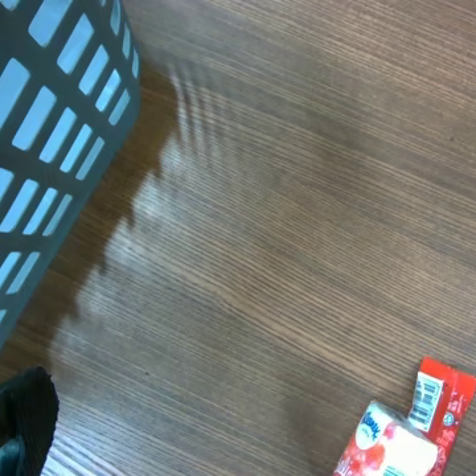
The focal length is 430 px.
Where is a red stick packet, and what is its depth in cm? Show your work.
Pixel: (444, 392)
Endpoints: (412, 409), (458, 428)
Size in the image = √((458 − 412)² + (428 − 409)²) = 50 px
True size ≈ 3.0 cm
Distance from the camera = focal length × true size ÷ size in the image = 430 × 3.0 ÷ 50 = 25.8 cm
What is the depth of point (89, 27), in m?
0.180
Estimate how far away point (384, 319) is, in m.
0.281
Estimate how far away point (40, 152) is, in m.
0.188
